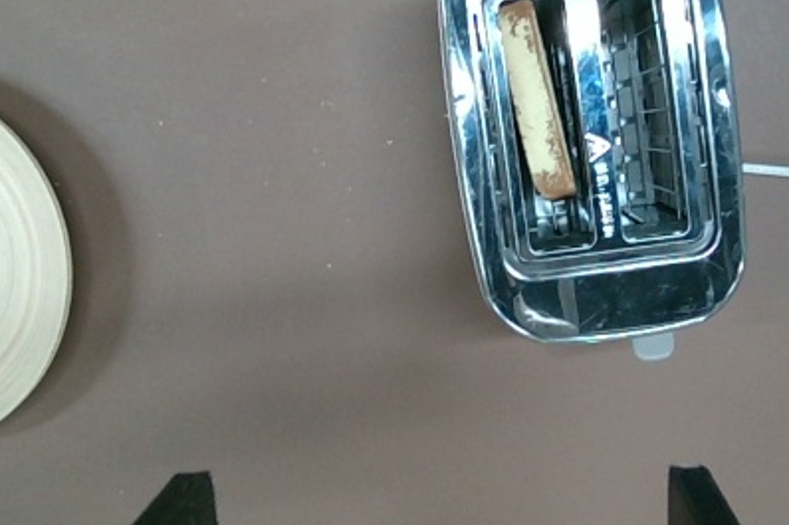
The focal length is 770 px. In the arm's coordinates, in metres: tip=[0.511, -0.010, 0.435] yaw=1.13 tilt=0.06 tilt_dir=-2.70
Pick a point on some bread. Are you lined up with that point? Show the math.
Bread: pixel (536, 96)
Where the gripper would land: (491, 273)
Gap right in the picture ~ 0.025 m
Gap up in the picture ~ 0.096 m
Picture right, in the arm's axes = (cos(yaw), sin(yaw)) = (cos(1.13), sin(1.13)) = (0.427, 0.904)
Picture up, in the arm's axes = (-sin(yaw), cos(yaw)) = (-0.904, 0.427)
Move = gap right * picture right + gap up * picture up = 0.025 * (0.427, 0.904) + 0.096 * (-0.904, 0.427) = (-0.076, 0.064) m
New position = tip + move = (0.511, -0.010) + (-0.076, 0.064) = (0.435, 0.054) m
Distance to move = sqrt((-0.076)**2 + 0.064**2) = 0.099 m
Lined up (within 0.02 m)? 0.099 >= 0.02, so no
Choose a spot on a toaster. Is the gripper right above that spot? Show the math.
Toaster: pixel (589, 163)
Where the gripper would land: (491, 273)
Gap right in the picture ~ 0.053 m
Gap up in the picture ~ 0.061 m
Picture right, in the arm's axes = (cos(yaw), sin(yaw)) = (cos(1.13), sin(1.13)) = (0.427, 0.904)
Picture up, in the arm's axes = (-sin(yaw), cos(yaw)) = (-0.904, 0.427)
Move = gap right * picture right + gap up * picture up = 0.053 * (0.427, 0.904) + 0.061 * (-0.904, 0.427) = (-0.033, 0.074) m
New position = tip + move = (0.511, -0.010) + (-0.033, 0.074) = (0.478, 0.064) m
Distance to move = sqrt((-0.033)**2 + 0.074**2) = 0.081 m
Lined up (within 0.02 m)? 0.081 >= 0.02, so no
